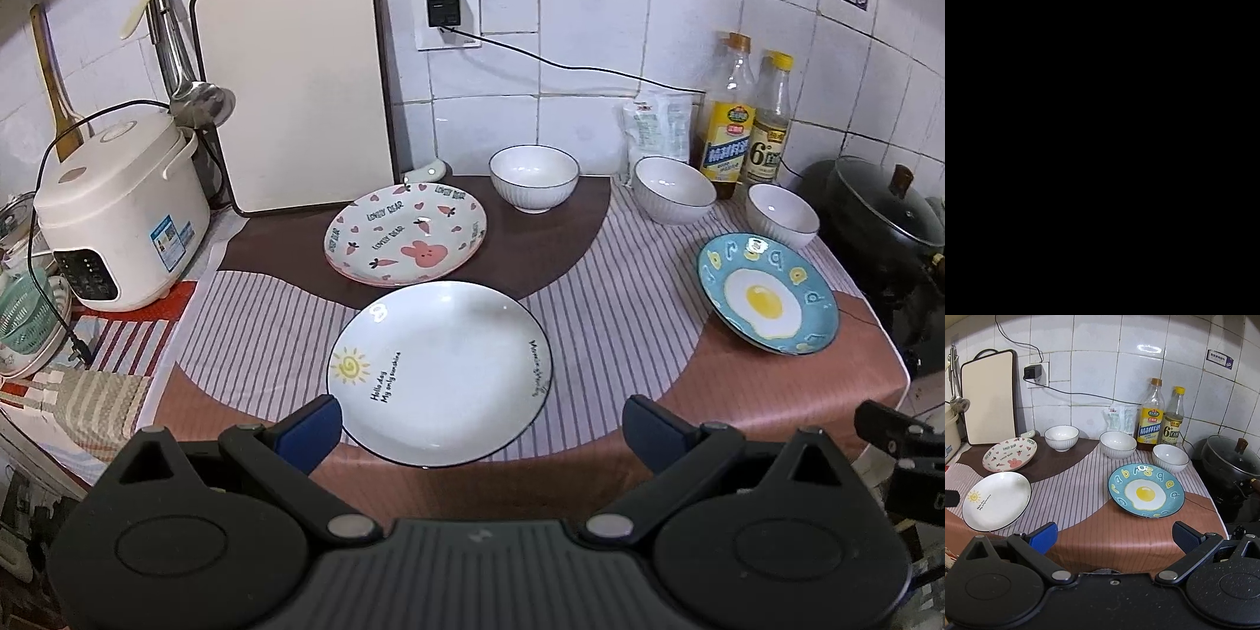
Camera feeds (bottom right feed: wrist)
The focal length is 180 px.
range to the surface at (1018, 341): 46 cm.
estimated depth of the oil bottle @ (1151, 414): 56 cm.
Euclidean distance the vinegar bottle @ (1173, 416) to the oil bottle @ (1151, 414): 8 cm.
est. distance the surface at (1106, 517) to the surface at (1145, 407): 36 cm.
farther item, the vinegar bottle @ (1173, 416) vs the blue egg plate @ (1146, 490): The vinegar bottle.
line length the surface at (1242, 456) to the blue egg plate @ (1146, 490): 36 cm.
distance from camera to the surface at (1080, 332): 45 cm.
